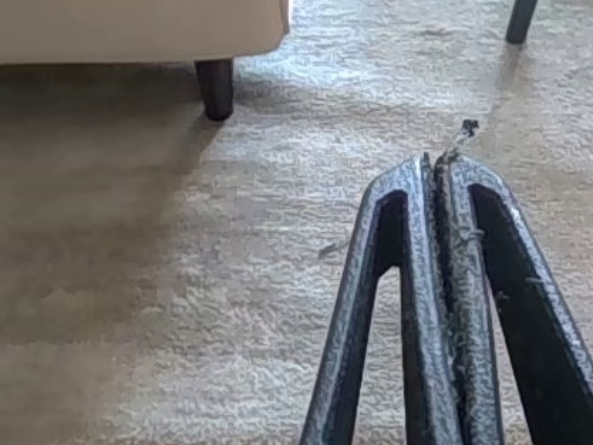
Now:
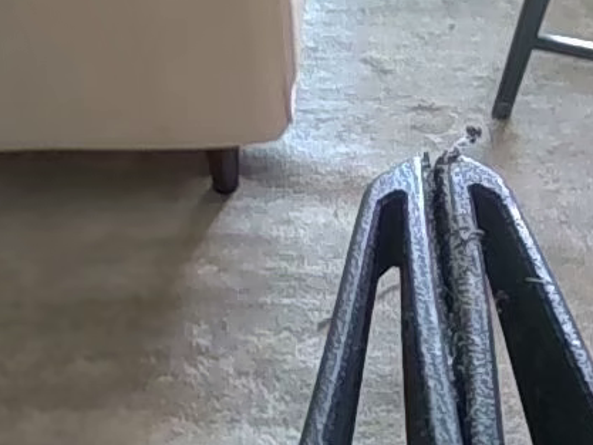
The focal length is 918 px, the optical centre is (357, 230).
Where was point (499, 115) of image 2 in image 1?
[514, 40]
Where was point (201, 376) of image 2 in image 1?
[190, 306]
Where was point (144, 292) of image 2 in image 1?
[129, 220]
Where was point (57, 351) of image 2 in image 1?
[34, 282]
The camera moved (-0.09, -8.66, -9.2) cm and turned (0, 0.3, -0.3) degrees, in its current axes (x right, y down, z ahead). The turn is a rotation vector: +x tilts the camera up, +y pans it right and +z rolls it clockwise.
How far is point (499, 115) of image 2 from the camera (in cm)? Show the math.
Same point in image 1: (514, 40)
Lens distortion: small
Corrected for the turn = (514, 40) rotated by (0, -0.3, 0.3) degrees = (510, 41)
Disparity in y = 41 - 115 = -74 px
Pixels from centre = 41 - 230 = -189 px
Depth = (focal length · move down - pixels from centre · move ahead) / disparity = (918 · (-8.66) - (-189) · (-9.2)) / (-74) = (-7949.88 - 1738.8) / (-74) = -9688.68 / (-74) = 130.9 cm
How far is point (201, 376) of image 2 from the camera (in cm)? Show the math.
Same point in image 1: (190, 306)
Lens distortion: small
Corrected for the turn = (190, 306) rotated by (0, -0.3, 0.3) degrees = (185, 305)
Disparity in y = 305 - 376 = -71 px
Pixels from centre = 305 - 230 = 75 px
Depth = (focal length · move down - pixels from centre · move ahead) / disparity = (918 · (-8.66) - 75 · (-9.2)) / (-71) = (-7949.88 - (-690)) / (-71) = -7259.88 / (-71) = 102.3 cm
